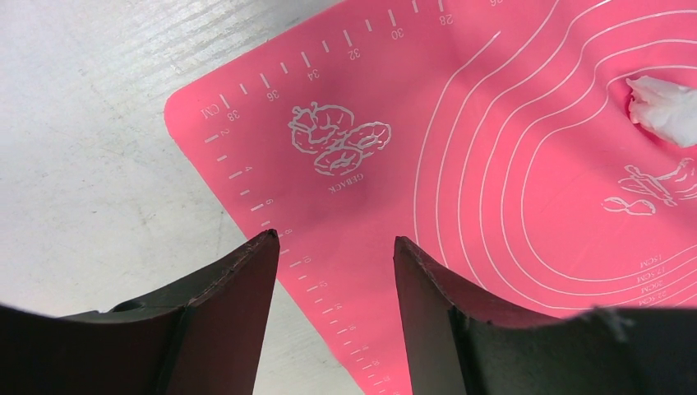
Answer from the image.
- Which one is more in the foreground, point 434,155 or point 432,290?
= point 432,290
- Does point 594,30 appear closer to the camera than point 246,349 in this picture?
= no
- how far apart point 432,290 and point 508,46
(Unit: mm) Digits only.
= 119
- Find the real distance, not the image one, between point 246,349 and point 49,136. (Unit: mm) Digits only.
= 123
